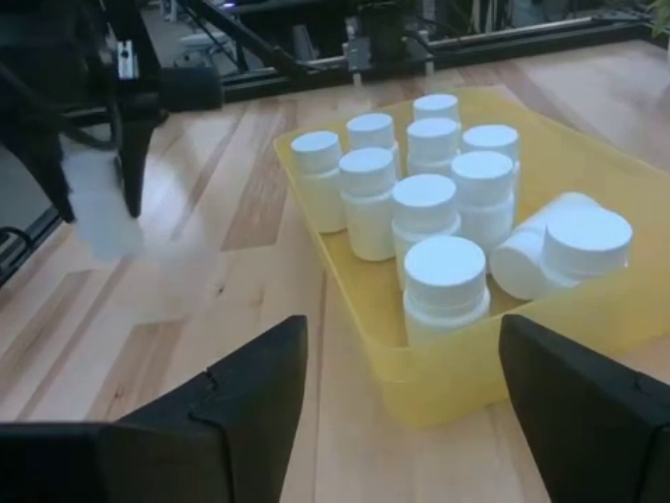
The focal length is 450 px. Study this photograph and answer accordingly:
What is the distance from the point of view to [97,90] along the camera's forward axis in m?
0.259

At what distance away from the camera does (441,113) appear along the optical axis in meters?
0.343

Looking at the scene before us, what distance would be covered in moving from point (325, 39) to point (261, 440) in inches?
52.36

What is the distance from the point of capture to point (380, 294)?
0.970 ft

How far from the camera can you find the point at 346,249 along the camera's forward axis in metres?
0.339

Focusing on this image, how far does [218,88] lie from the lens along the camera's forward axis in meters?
0.294

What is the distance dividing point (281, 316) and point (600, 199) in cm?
21.7

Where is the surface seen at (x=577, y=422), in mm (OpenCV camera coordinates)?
(40, 28, 71)

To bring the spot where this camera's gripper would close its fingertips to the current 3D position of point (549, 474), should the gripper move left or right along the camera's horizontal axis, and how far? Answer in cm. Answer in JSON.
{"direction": "right", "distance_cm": 2.2}

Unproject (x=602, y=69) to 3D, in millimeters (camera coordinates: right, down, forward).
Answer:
(346, -236, 561)

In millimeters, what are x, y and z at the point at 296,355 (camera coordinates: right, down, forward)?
(-8, 21, 91)

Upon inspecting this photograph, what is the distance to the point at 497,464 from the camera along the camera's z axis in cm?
19.4

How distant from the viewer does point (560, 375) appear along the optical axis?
7.6 centimetres

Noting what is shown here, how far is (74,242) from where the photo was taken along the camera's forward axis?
1.411 feet

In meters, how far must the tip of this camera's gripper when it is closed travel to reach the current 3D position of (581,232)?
0.133

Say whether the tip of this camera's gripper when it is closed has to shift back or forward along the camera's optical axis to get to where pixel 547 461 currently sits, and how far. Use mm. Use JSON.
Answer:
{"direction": "back", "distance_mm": 27}

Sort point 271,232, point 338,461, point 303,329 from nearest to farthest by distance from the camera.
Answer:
1. point 303,329
2. point 338,461
3. point 271,232

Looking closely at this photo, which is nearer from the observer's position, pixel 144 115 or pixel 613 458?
pixel 613 458

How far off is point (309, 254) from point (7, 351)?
0.704ft

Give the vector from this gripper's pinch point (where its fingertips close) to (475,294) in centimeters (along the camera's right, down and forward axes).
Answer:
(4.3, -0.1, 8.3)

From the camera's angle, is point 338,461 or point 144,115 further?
point 144,115

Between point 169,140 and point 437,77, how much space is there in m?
0.382

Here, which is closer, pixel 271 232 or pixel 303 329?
pixel 303 329

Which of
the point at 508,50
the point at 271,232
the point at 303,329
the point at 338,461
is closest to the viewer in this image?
the point at 303,329

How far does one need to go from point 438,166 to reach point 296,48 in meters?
1.060

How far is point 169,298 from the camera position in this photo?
33.4 cm

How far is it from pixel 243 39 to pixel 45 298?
1.565 ft
